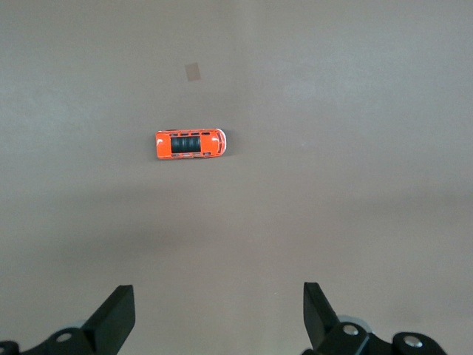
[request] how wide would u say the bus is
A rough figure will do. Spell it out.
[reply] Five centimetres.
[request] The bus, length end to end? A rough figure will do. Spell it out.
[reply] Twelve centimetres.
